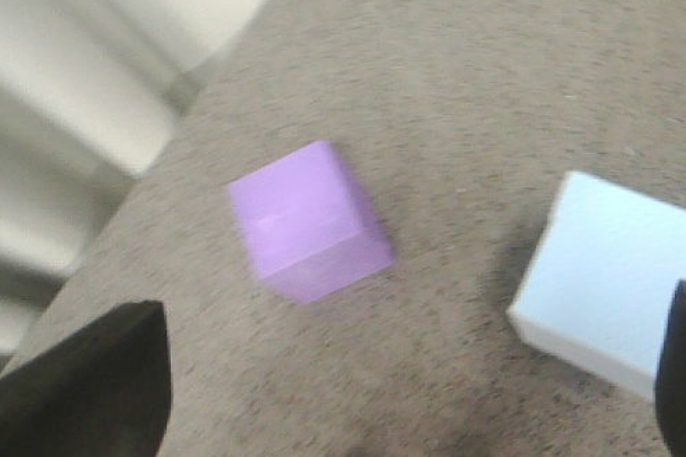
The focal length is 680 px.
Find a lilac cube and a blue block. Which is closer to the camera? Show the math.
Lilac cube: at (314, 235), depth ≈ 33.7 cm
Blue block: at (617, 250), depth ≈ 23.8 cm
Depths: 23.8 < 33.7
Answer: blue block
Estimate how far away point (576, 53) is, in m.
0.408
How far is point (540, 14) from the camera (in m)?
0.425
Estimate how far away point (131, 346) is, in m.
0.085
